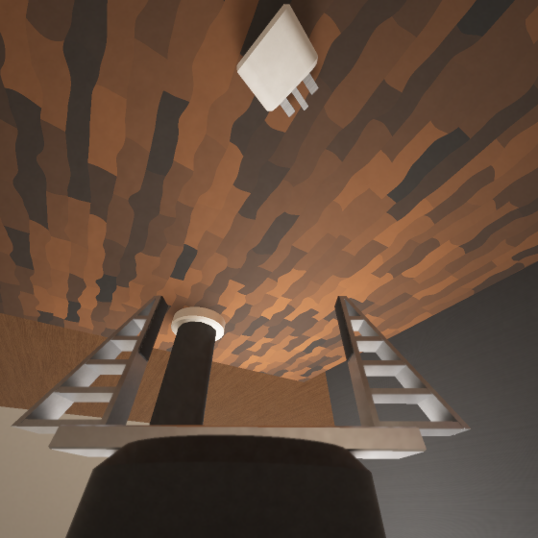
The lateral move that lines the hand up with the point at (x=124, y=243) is 17.2cm left.
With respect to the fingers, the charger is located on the right.
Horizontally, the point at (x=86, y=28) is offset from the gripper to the left.
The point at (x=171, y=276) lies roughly 25.6cm from the fingertips.
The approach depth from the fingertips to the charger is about 12.7cm.
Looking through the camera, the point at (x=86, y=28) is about 16.0cm away.
